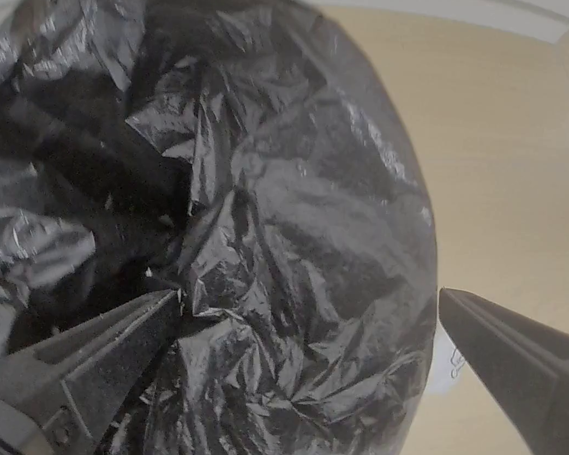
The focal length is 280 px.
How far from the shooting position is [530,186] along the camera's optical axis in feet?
1.015

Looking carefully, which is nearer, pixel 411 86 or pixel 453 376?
pixel 453 376

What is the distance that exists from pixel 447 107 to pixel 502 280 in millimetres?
239

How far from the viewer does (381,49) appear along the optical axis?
339 mm

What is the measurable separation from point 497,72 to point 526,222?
9.47 inches

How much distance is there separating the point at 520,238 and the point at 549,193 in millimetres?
92

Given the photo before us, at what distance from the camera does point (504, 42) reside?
33.2 cm

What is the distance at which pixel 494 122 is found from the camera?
0.321m

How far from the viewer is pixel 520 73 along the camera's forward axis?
1.071 ft

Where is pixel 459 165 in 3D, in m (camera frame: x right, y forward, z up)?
(0.225, 0.317, 0.071)

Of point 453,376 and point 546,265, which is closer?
point 453,376

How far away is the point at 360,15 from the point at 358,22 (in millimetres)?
17

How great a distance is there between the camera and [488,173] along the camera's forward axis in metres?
0.314

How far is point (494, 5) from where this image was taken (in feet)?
0.926

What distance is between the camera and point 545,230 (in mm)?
302

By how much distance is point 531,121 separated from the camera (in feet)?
1.044

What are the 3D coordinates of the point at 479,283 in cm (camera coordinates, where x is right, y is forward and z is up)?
(23.0, 30.1, -7.9)

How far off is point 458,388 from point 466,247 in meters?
0.170

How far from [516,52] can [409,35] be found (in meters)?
0.211

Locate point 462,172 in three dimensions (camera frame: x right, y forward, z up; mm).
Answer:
(228, 316, 60)
